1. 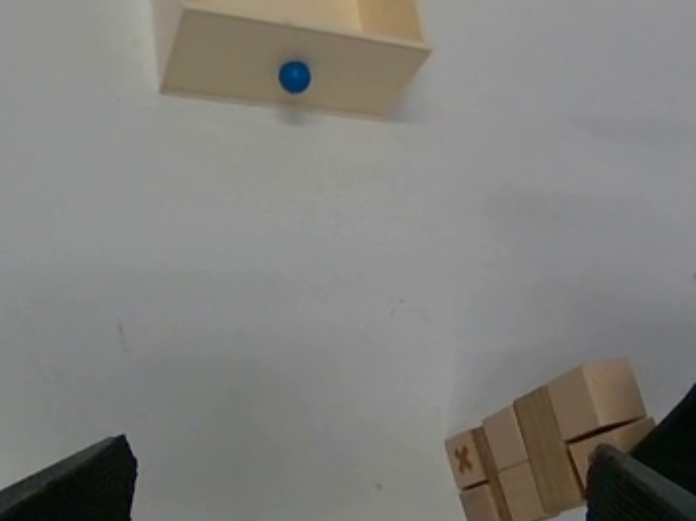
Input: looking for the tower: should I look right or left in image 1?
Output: Right.
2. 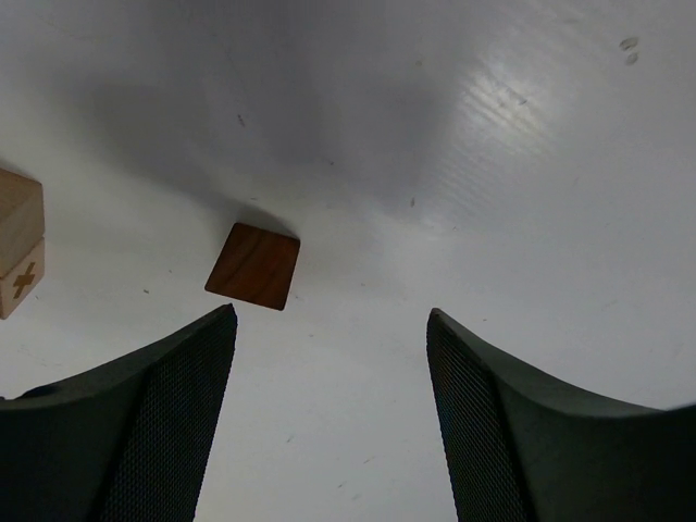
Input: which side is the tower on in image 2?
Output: Left.
